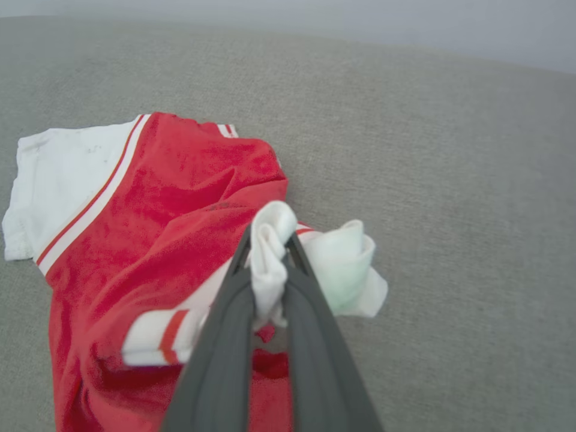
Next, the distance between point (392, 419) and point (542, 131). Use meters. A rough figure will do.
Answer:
0.27 meters.
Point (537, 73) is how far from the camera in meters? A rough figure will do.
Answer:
0.32 meters.
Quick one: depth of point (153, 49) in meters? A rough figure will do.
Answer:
0.34 meters.
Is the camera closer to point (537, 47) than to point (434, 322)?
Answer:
No.
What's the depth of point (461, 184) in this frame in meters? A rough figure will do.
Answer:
0.24 meters.
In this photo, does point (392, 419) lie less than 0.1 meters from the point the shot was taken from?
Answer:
No.
